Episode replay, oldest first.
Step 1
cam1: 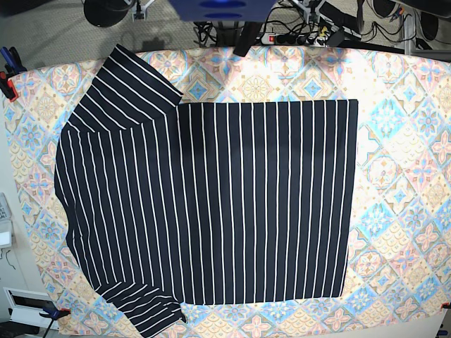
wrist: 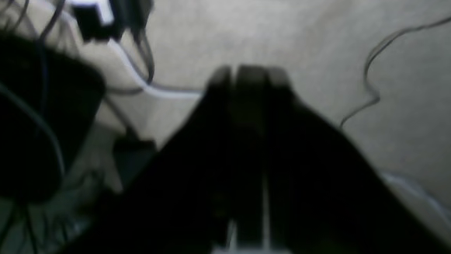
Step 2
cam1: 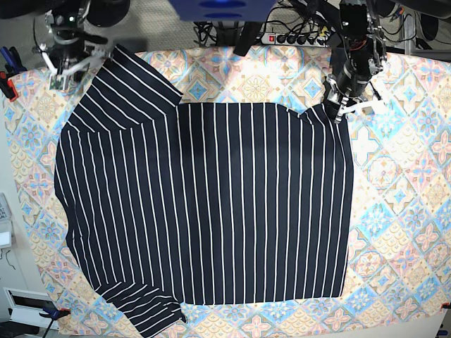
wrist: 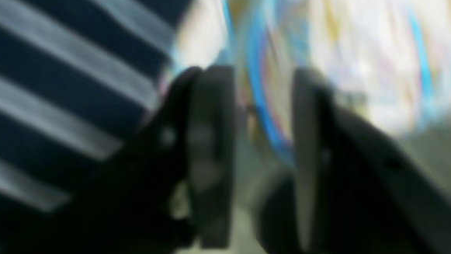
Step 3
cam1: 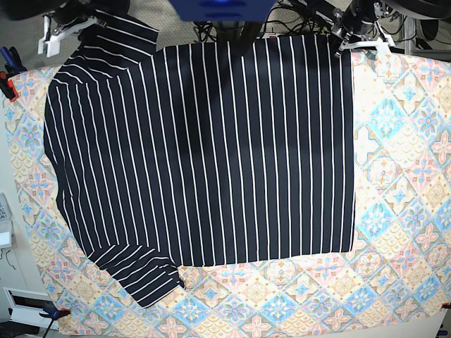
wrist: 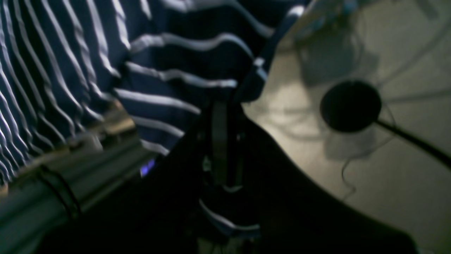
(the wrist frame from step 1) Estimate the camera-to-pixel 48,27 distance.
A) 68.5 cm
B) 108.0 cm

A

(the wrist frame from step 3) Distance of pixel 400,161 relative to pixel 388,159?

1.0 cm.

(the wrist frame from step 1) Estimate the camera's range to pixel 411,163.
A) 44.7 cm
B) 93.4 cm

B

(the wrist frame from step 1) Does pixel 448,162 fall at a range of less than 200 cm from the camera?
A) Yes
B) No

A

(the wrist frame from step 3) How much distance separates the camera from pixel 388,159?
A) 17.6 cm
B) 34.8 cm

A

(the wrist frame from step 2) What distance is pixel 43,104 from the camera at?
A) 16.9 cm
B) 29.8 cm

A

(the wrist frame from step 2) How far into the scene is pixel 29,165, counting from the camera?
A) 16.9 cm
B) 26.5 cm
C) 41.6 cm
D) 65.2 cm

A

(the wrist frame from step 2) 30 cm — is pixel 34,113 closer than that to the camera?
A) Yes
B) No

A

